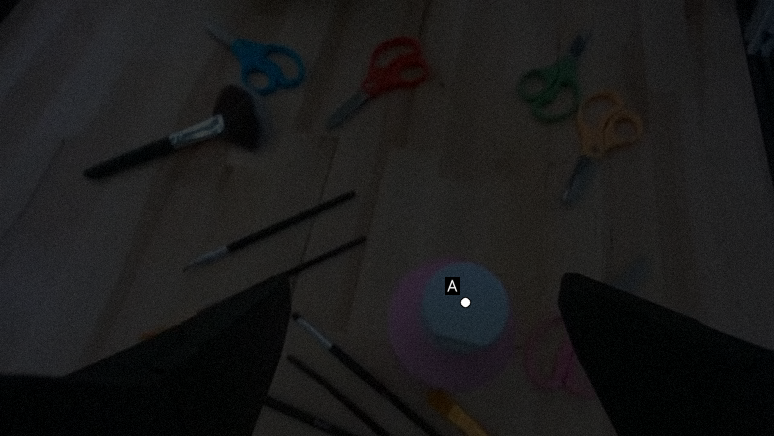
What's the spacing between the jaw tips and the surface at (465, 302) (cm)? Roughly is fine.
Approximately 2 cm

